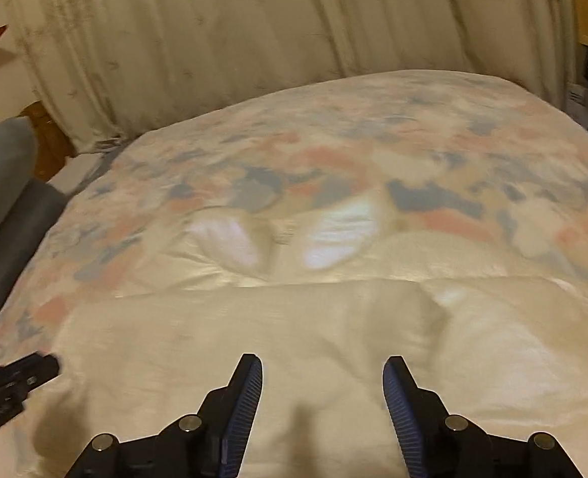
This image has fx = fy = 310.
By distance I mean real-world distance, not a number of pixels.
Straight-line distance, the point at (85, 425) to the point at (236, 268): twenty-four centimetres.
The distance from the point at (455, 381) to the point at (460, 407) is two centimetres.
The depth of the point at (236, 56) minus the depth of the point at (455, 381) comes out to one hundred five centimetres.
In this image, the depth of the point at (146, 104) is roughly one hundred thirty-nine centimetres.
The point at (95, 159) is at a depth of one hundred forty-two centimetres.
